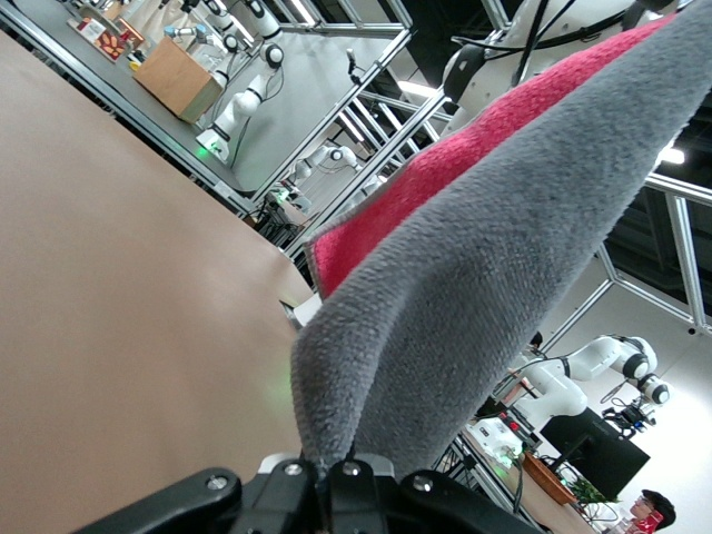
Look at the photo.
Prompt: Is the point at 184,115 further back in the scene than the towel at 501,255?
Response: yes

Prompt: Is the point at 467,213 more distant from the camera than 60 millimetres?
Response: yes

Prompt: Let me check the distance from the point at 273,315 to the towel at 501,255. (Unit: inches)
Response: 31.1 inches

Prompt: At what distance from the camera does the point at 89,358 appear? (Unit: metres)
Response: 0.365 metres

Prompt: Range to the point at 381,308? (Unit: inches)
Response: 5.2 inches

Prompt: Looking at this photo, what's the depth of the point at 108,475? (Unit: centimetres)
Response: 28.7 centimetres

